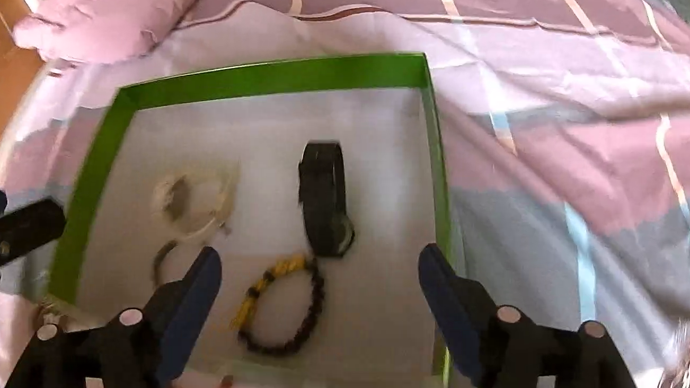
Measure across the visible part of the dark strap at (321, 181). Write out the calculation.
Actual size ~ 7.7 cm
Edge pixels: (315, 141), (333, 256)
Apparent size = sqrt((333 - 315)**2 + (256 - 141)**2) = 116 px
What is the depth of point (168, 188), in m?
0.232
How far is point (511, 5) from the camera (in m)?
0.338
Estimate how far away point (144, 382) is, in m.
0.050
